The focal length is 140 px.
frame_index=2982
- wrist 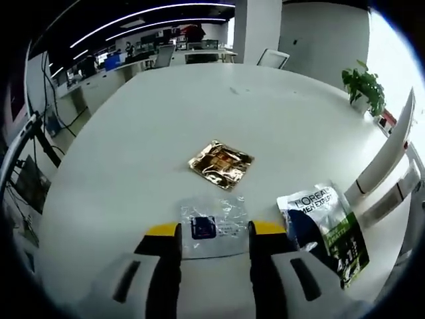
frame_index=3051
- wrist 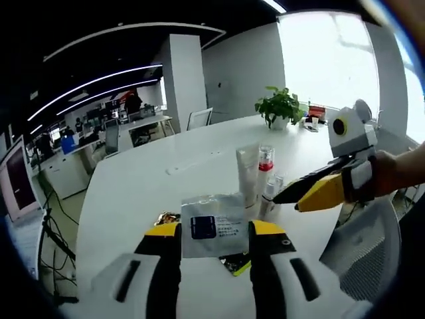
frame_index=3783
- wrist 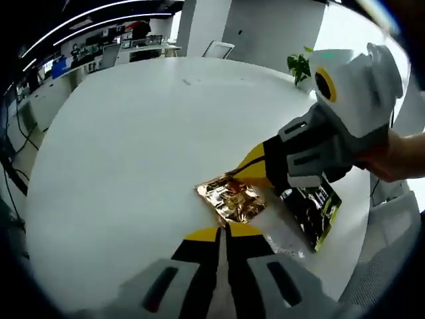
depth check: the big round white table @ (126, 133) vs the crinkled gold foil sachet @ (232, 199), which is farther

big round white table

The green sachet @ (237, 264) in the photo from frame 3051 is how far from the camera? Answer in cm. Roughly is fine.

22

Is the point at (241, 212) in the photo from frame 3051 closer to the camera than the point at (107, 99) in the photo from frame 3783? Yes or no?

yes

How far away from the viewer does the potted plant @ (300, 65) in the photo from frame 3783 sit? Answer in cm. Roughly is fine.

66

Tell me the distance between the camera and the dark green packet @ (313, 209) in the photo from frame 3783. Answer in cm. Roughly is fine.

15

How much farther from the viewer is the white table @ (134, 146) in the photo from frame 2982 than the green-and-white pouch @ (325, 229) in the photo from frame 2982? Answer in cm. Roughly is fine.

9

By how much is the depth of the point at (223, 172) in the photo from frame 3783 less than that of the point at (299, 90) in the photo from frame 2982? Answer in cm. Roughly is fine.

27

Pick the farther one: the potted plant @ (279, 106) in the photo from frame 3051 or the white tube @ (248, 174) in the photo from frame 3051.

potted plant

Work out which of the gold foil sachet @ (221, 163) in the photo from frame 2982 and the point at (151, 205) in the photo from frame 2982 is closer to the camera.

point at (151, 205) in the photo from frame 2982

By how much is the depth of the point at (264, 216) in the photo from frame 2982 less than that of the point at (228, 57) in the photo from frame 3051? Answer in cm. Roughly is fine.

254

